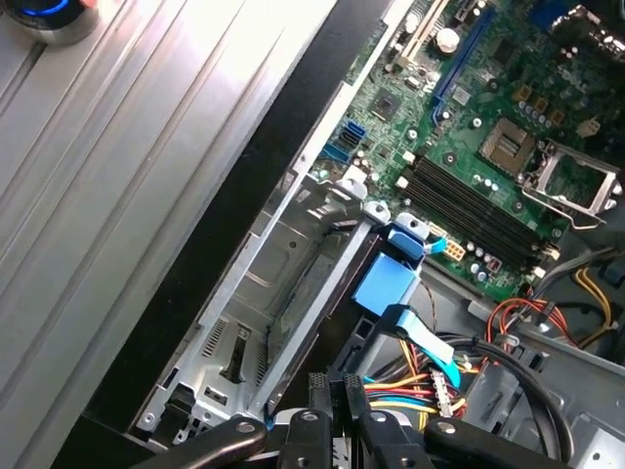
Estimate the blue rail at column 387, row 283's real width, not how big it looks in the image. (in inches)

0.9

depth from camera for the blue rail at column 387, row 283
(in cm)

18.1

